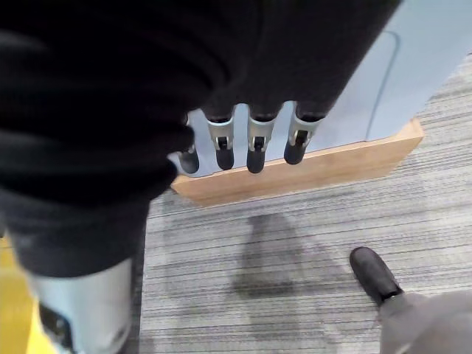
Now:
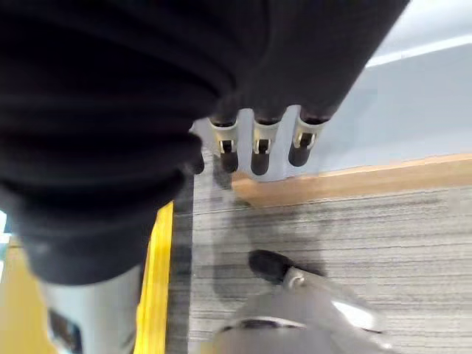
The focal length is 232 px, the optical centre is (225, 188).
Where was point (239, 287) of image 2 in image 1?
[188, 283]
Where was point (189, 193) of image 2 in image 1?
hidden
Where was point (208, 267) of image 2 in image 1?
[159, 267]
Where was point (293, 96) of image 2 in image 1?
on the gripper
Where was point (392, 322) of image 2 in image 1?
[321, 302]
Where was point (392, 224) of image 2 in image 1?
[317, 214]
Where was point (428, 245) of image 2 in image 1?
[347, 231]
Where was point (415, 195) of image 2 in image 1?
[335, 188]
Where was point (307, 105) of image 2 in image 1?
on the gripper
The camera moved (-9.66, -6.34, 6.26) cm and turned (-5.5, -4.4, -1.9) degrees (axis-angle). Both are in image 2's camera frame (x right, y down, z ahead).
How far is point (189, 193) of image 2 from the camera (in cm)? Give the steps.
Same point in image 1: hidden, so can't triangulate
Depth by eye ≈ 71.9 cm
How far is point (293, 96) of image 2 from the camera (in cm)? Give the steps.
Same point in image 1: it moves with the camera, so can't triangulate
Depth by eye ≈ 8.0 cm
